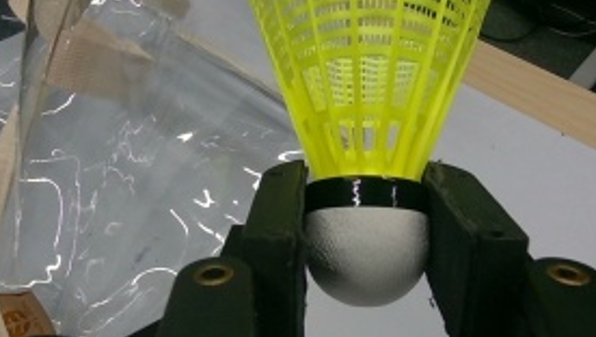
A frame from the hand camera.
Of the two, point (204,98) and the yellow plastic shuttlecock near (370,44), the farther is point (204,98).
Of the two, point (7,292) and point (39,251), the farther is point (39,251).
Of the two, point (588,212) and point (584,126), the farther is point (584,126).
Of the two, point (178,63) and point (562,158), the farther is point (178,63).
